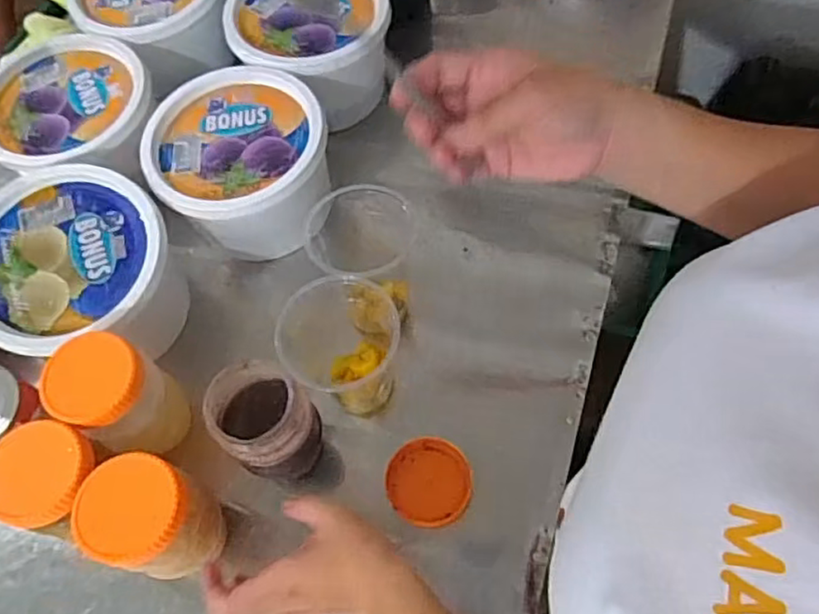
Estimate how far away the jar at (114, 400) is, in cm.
51.7
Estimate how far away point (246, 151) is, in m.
0.59
